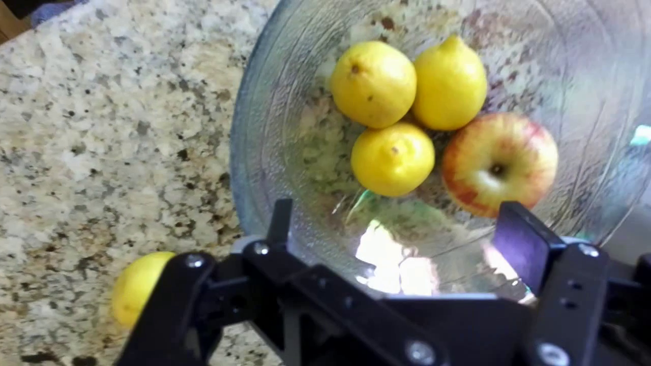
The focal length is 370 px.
Prompt: In a horizontally mirrored copy of this shot, the apple sits on which side of the yellow lemon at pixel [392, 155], right or left?
Response: left

Prompt: In a horizontally flipped copy of this image, which side of the apple would the yellow lemon be on, left or right?
Response: right

